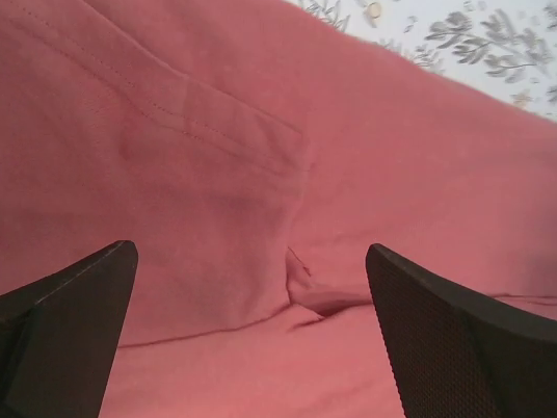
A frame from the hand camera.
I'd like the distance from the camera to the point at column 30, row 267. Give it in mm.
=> The point at column 30, row 267 sits about 172 mm away.
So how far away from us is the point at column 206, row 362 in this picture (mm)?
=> Roughly 226 mm.
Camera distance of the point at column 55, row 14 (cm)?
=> It's 15.0 cm away.
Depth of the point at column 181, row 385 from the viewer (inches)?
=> I'd say 8.8 in.
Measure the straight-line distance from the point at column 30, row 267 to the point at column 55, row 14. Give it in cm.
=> About 10.6 cm, straight-line.
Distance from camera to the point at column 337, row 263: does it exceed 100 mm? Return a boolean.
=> True
